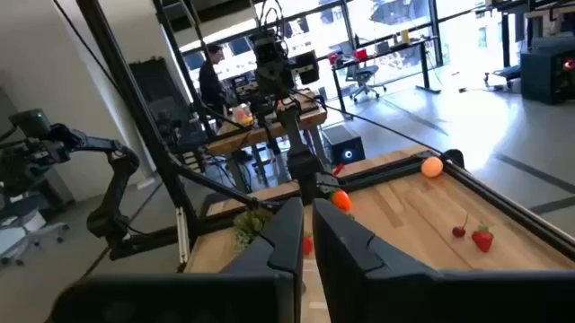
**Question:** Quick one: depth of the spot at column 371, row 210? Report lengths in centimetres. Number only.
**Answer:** 74.0

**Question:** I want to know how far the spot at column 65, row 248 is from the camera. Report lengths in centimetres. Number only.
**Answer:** 328.0

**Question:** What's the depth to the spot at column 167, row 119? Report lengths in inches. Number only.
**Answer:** 82.2

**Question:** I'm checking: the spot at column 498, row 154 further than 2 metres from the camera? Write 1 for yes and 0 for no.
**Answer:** 1

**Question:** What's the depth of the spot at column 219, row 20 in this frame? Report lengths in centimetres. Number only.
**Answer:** 448.2

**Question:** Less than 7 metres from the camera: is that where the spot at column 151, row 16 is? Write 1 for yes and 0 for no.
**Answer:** 1

